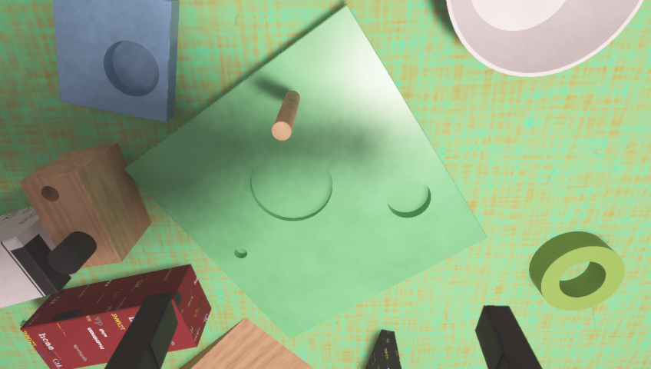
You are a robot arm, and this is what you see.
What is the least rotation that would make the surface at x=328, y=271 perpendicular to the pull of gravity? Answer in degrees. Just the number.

0

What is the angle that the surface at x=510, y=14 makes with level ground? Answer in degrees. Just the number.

0

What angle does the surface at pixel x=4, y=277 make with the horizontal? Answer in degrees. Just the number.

0

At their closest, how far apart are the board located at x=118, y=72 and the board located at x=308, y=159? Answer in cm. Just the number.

0.7

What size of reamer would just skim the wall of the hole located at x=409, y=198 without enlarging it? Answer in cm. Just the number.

2.9

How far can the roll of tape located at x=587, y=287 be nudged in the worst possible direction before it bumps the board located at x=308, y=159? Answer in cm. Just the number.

4.6

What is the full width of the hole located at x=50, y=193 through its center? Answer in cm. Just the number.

1.0

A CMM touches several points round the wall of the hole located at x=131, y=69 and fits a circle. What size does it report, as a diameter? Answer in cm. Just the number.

3.1

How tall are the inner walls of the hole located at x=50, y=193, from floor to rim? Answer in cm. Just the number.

0.7

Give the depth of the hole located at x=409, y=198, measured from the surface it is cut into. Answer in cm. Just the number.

0.8

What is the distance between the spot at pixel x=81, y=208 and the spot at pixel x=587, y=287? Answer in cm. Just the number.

34.5

